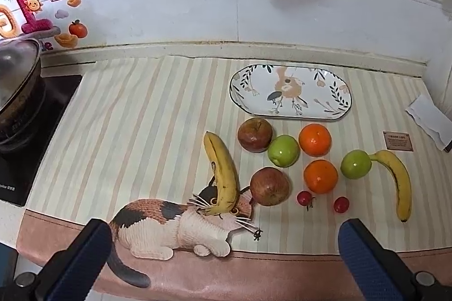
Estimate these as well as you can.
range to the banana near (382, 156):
49.2 cm
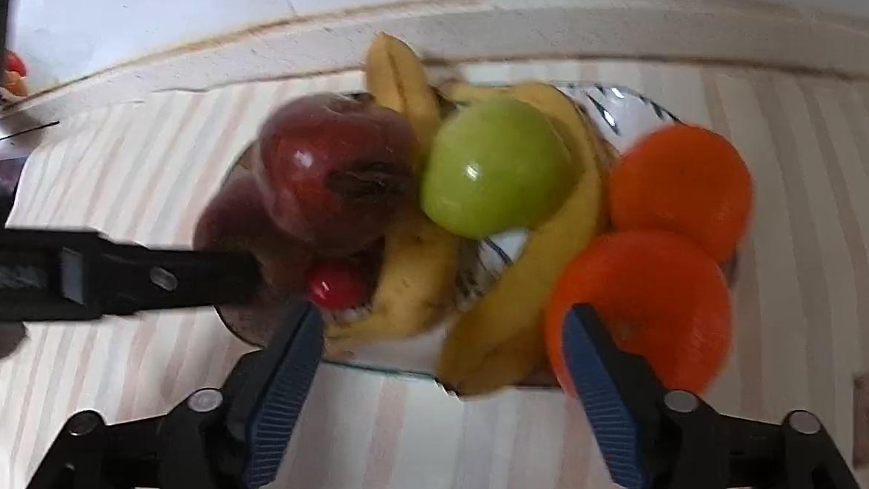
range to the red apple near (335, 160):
14.7 cm
